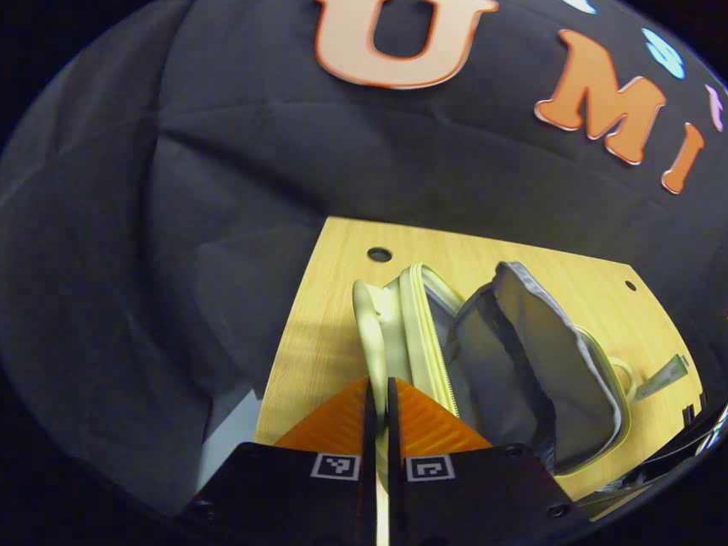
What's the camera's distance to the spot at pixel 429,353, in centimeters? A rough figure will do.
16 centimeters
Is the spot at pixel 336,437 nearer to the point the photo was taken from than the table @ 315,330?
Yes
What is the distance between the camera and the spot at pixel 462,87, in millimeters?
372 millimeters
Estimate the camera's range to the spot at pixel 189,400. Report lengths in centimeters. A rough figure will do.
71 centimeters
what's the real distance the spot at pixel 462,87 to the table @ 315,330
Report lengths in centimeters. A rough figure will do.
55 centimeters
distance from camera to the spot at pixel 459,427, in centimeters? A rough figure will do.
9 centimeters
